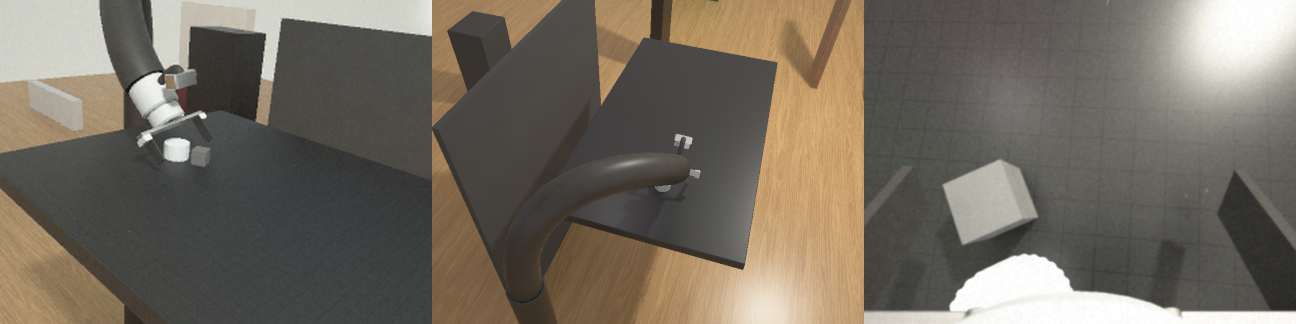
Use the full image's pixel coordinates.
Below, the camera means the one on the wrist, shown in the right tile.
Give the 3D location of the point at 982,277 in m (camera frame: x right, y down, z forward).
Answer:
(-0.037, 0.043, 0.107)

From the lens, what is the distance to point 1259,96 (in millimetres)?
136

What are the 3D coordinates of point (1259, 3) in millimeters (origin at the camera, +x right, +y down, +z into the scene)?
(90, -80, 144)

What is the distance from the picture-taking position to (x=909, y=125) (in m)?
0.151

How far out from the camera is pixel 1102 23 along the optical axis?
0.150 meters

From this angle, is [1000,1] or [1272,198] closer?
[1272,198]

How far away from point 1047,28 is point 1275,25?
4.54 inches

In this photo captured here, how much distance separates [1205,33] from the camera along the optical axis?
0.144 m

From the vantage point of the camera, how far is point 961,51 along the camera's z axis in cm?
15.5

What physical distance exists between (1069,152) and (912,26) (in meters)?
0.116

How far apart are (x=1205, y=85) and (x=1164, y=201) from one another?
0.198ft

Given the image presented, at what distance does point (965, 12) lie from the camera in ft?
0.522

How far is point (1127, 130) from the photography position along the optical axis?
5.47 inches

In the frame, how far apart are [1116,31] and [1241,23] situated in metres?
0.062

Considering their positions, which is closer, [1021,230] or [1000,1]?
[1021,230]

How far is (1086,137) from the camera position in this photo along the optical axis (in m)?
0.140
